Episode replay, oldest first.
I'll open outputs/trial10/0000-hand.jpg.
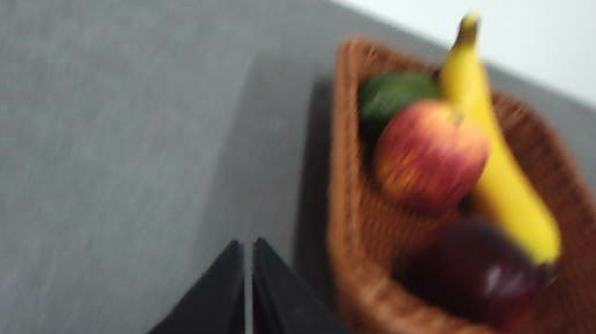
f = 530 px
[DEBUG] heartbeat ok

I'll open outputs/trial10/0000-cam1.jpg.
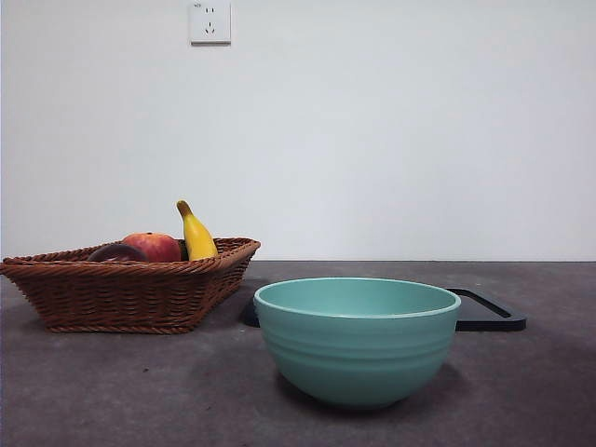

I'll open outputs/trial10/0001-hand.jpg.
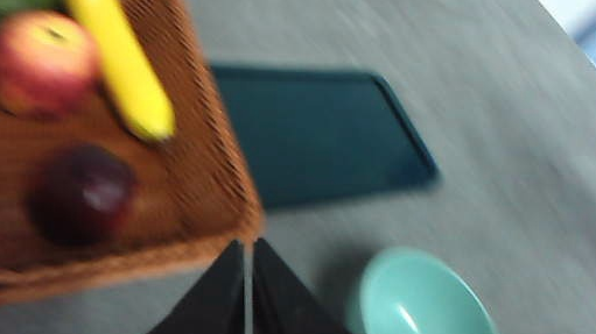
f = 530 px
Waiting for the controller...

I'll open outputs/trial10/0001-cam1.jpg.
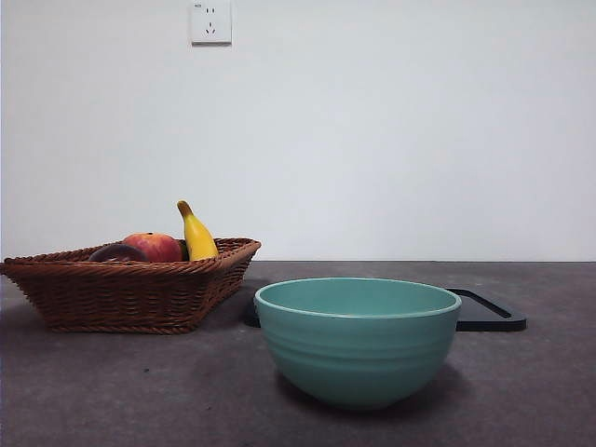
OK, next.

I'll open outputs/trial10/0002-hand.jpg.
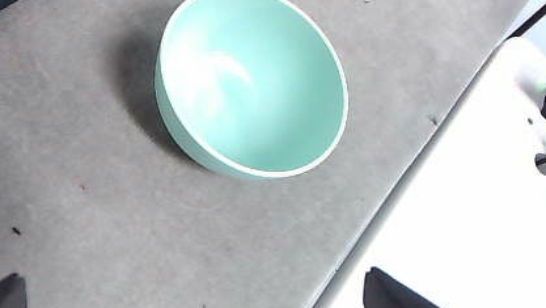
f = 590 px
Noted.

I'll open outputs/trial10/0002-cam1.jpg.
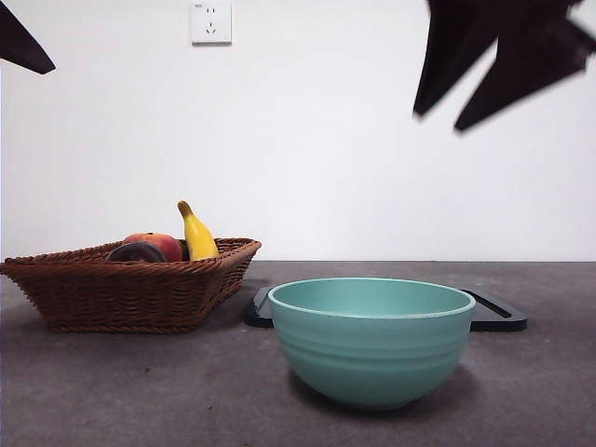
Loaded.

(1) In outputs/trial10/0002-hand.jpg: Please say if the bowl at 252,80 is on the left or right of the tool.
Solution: Right
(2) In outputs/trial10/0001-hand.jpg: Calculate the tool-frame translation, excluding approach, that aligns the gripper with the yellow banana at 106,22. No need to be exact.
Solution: 11 cm left / 0 cm up
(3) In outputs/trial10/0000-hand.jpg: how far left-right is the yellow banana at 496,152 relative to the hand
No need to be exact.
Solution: 18 cm right
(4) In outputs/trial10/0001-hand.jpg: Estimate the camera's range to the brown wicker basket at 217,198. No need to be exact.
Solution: 37 cm
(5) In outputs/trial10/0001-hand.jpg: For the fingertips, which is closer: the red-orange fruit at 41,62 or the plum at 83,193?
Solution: The plum
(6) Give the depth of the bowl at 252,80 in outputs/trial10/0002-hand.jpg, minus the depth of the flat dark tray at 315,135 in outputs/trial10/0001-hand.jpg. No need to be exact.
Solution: -12 cm
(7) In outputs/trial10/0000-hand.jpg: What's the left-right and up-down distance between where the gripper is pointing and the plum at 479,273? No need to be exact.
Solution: 11 cm right / 9 cm down
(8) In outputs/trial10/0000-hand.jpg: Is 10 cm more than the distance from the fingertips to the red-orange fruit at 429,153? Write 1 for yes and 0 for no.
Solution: 0
